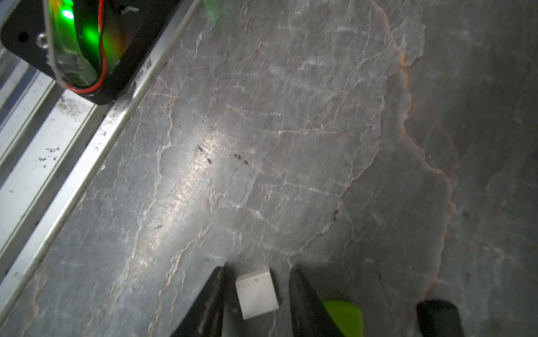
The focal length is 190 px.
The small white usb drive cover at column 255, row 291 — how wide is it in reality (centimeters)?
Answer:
My estimate is 1.9 cm.
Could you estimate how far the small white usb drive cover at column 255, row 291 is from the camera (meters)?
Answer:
0.094 m from the camera.
